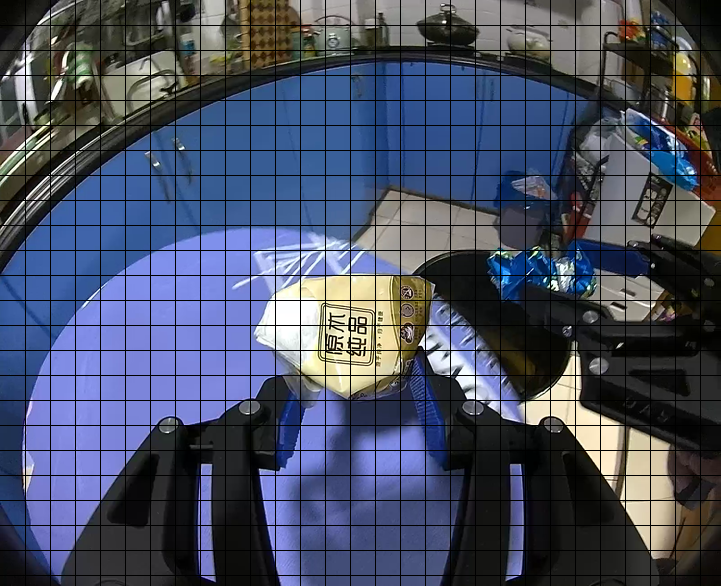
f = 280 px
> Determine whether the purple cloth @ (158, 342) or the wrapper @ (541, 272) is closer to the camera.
the wrapper
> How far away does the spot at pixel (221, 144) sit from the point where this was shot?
477 millimetres
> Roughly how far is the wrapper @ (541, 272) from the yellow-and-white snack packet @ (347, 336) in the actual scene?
112 millimetres
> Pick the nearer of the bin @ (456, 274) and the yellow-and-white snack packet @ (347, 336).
the yellow-and-white snack packet
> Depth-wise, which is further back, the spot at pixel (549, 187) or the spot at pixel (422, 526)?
the spot at pixel (549, 187)
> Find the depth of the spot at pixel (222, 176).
514 millimetres
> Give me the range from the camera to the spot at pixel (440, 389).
87 millimetres
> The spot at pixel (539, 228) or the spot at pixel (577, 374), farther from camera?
the spot at pixel (539, 228)
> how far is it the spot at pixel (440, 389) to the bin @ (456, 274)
321 millimetres
